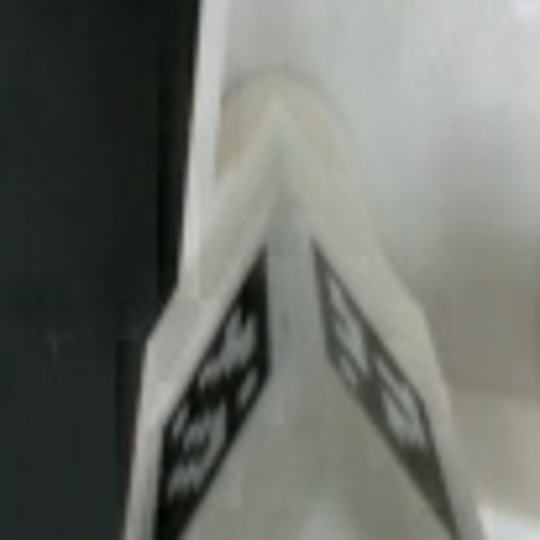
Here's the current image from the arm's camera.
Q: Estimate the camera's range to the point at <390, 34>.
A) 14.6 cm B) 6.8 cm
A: A) 14.6 cm
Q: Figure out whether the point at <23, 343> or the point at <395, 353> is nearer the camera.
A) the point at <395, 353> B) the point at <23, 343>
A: A) the point at <395, 353>
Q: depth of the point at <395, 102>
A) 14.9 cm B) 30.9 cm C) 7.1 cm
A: A) 14.9 cm
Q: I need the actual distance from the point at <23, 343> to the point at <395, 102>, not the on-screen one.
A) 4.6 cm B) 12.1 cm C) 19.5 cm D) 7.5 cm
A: D) 7.5 cm
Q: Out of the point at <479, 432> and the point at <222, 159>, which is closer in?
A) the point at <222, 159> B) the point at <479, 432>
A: A) the point at <222, 159>
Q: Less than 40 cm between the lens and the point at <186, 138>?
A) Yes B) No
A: A) Yes
